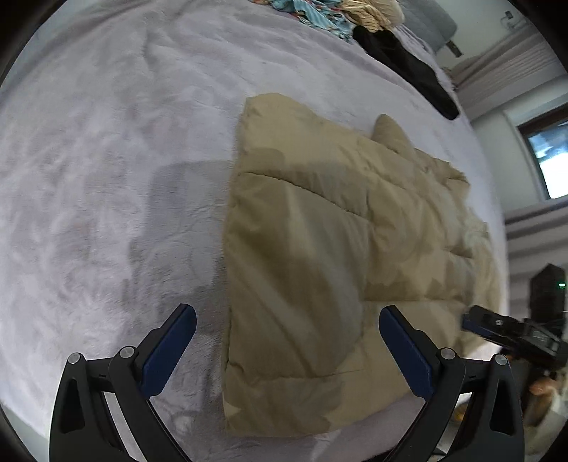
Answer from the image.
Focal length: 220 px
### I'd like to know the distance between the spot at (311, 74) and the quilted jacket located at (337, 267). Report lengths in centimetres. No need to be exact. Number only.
32

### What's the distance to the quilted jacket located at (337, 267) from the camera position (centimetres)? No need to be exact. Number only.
13

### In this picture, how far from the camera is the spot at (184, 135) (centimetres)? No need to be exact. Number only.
17

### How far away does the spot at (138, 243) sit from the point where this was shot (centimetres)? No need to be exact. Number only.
14

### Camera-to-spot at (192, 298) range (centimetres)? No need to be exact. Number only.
15

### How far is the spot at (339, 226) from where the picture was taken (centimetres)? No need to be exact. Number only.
14

